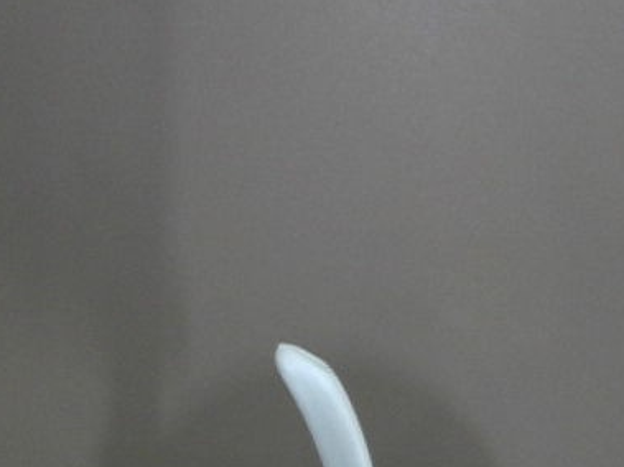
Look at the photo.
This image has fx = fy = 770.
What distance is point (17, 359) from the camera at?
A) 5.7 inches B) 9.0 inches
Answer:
B
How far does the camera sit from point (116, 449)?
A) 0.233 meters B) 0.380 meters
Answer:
A
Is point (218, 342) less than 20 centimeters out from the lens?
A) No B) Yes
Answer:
A
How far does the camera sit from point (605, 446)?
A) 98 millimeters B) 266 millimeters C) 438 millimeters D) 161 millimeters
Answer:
B
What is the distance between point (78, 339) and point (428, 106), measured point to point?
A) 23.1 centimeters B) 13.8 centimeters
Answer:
B
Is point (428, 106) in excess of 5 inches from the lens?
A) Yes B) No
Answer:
A
